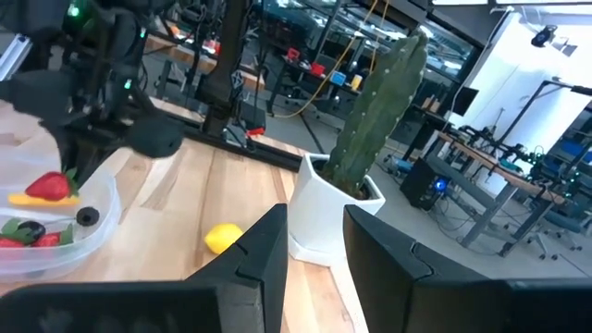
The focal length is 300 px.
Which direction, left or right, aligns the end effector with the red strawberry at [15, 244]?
Left.
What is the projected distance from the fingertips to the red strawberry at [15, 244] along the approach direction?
5.4 inches.
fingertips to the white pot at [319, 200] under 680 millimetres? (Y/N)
Y.
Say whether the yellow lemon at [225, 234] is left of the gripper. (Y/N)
Y.
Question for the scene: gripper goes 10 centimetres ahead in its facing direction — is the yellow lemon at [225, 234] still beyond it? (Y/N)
Y.
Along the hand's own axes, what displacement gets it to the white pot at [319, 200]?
1.0 inches to the right / 5.7 inches down / 11.7 inches forward.
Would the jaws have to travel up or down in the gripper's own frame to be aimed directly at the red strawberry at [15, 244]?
Down.
